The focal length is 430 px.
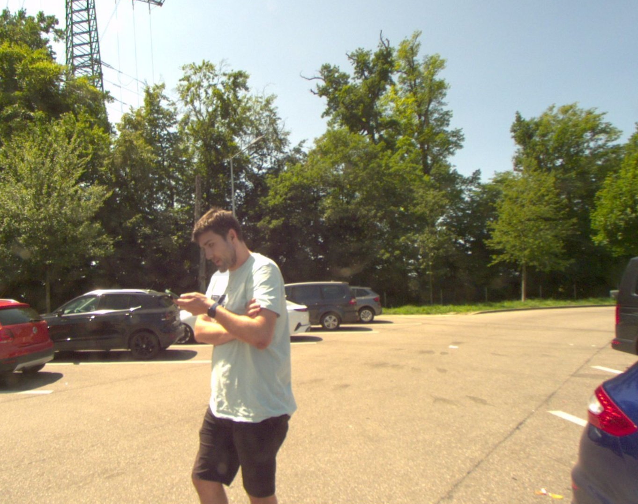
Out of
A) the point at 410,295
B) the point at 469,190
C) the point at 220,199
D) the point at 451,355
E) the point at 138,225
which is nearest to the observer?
the point at 451,355

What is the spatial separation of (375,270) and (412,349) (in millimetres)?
18765

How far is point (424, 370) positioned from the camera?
27.8 feet

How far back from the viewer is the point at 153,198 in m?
25.7

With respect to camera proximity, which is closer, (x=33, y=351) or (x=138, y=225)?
(x=33, y=351)

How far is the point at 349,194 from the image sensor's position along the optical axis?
102ft

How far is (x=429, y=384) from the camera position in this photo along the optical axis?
735 centimetres

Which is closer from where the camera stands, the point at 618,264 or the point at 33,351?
the point at 33,351

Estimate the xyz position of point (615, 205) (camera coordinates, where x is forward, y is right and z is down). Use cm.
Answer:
(3013, 1720, -254)

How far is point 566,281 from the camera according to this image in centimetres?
4105

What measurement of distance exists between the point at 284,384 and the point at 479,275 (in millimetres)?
38309

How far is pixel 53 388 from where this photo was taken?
258 inches

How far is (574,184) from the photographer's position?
41467 mm

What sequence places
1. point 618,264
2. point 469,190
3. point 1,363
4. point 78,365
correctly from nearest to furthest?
point 1,363
point 78,365
point 469,190
point 618,264

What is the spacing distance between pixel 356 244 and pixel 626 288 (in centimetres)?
2292

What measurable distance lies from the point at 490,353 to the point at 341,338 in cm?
428

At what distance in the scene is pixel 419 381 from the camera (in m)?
7.54

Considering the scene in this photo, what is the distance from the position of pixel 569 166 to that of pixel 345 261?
25.6m

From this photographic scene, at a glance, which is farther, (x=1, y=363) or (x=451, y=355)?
(x=451, y=355)

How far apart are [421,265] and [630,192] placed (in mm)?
12008

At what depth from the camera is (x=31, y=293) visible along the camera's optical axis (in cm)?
1904

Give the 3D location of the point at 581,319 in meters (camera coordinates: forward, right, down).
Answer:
(19.36, 10.16, 2.85)

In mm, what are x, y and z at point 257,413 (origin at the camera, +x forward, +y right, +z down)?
(1758, -269, 693)
